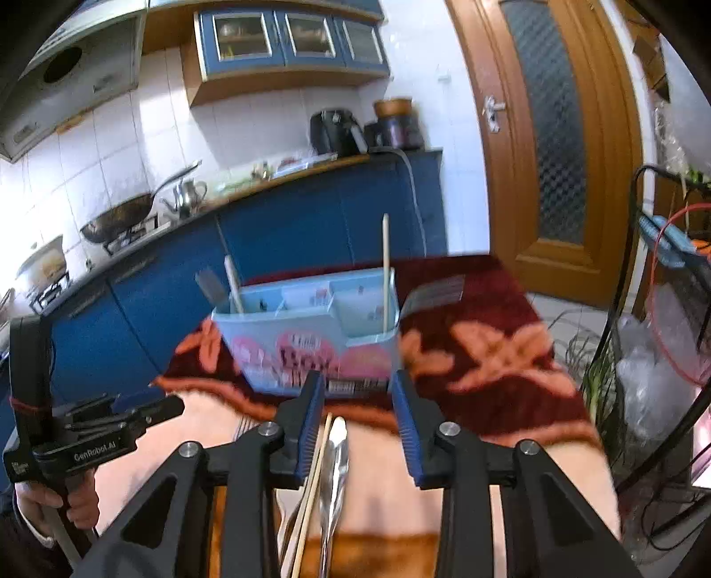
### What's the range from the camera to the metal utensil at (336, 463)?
209 millimeters from the camera.

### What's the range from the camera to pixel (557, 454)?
157 millimeters from the camera.

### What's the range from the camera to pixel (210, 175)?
1036 millimeters from the camera.

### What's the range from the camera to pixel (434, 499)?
164 millimeters from the camera.

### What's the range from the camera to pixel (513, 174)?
1039 millimeters from the camera.

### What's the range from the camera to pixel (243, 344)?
266 millimeters from the camera.

